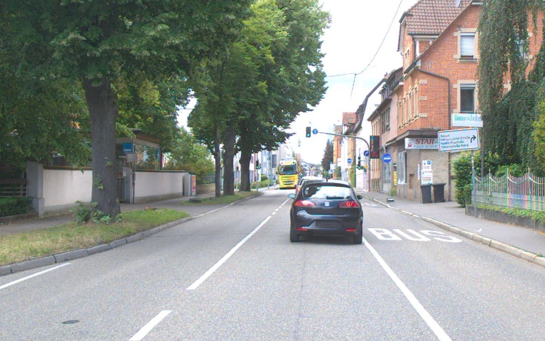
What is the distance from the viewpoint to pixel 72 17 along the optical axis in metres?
19.3

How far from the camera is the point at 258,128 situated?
5702 cm

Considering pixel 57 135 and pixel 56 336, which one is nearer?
pixel 56 336

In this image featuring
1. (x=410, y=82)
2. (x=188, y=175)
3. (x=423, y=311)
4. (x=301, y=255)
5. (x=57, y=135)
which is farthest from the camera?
(x=188, y=175)

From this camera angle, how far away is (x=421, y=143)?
127ft

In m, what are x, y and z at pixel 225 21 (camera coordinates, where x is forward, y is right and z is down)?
(17.19, -1.16, -3.55)

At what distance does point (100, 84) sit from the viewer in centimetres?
1678

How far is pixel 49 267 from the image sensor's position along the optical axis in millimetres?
12784

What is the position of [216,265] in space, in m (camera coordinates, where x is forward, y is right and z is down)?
(12.18, -1.00, 1.60)

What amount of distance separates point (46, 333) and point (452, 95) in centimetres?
3469

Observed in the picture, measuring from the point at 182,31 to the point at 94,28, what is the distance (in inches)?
85.6

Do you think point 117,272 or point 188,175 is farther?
point 188,175

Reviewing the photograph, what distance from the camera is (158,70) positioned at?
703 inches

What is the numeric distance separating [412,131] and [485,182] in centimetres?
1181

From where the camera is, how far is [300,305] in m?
8.16

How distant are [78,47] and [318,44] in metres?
43.1

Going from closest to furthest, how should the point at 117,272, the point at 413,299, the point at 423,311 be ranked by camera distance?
1. the point at 423,311
2. the point at 413,299
3. the point at 117,272

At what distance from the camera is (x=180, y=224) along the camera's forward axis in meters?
23.4

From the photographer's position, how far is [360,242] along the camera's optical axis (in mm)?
15614

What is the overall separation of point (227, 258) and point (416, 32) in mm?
31926

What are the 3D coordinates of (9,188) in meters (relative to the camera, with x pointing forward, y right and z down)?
(24.69, -9.18, 0.59)

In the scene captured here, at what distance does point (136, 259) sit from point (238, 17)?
274 inches

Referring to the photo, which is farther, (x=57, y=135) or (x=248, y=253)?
(x=57, y=135)
